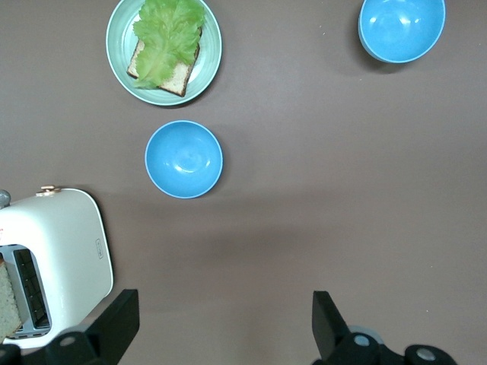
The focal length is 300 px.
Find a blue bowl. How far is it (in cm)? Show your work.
Location: (183, 152)
Opposite edges: (184, 120), (184, 198)
Span in the image = 198 - 120 = 78 px
Physical span: about 13.6 cm
Depth = focal length * physical span / span in the image = 300 * 13.6 / 78 = 52.3 cm
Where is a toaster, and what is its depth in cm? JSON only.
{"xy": [55, 254], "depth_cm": 43.4}
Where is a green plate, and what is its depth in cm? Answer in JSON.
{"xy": [122, 39], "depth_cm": 51.7}
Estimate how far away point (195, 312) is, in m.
0.618
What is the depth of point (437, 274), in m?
0.594
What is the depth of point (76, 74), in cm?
53.9
